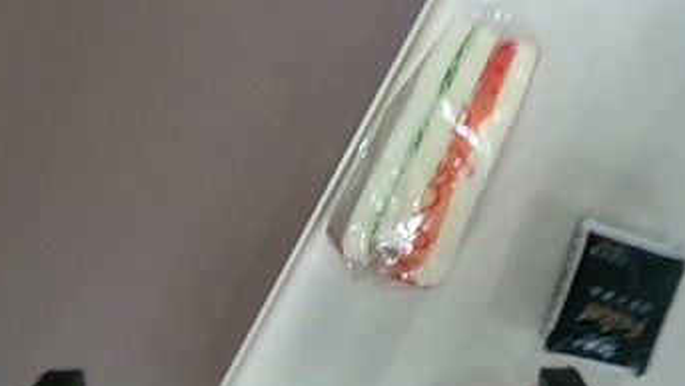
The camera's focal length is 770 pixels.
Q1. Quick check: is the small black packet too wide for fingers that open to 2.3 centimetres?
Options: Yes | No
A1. Yes

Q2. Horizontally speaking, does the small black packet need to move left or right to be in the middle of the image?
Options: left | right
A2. left

